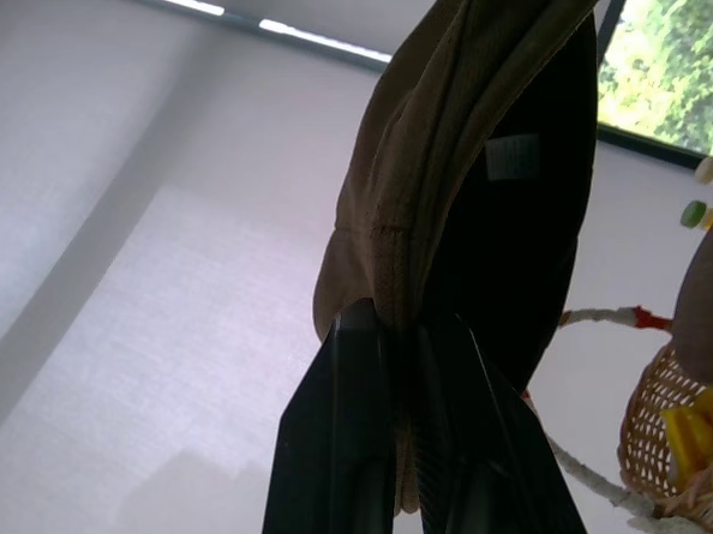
Q1. The surface at (420,324) vs the surface at (227,309), which is nearer the lens?
A1. the surface at (420,324)

Q2. farther from camera: the surface at (149,381) than the cap seen at (442,142)? Yes or no?
A2. yes

Q3. What depth would a depth sensor at the camera report for the surface at (1,235)? No need to be exact.
A3. approximately 0.89 metres

Q4. Which one is closer to the lens, the surface at (17,357) or the surface at (653,411), in this image?
A4. the surface at (653,411)

Q5. Estimate the distance from the camera to the surface at (695,447). No need to be exact.
A5. approximately 0.44 metres

